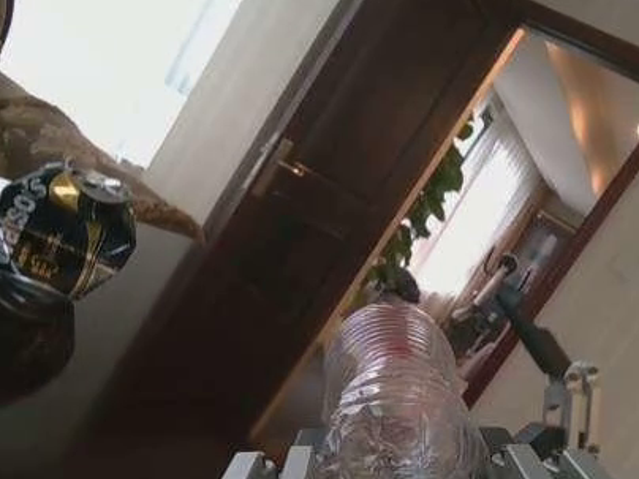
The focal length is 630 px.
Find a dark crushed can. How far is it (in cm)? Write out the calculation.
Pixel: (62, 220)
Edge pixels: (46, 291), (78, 170)
Size in the image = √((78 − 46)² + (291 − 170)²) = 125 px
Physical size ≈ 9.3 cm
Depth = focal length × physical size ÷ size in the image = 630 × 9.3 ÷ 125 = 46.9 cm
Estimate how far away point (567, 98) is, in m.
2.755
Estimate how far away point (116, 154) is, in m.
2.877
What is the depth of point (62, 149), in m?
1.420
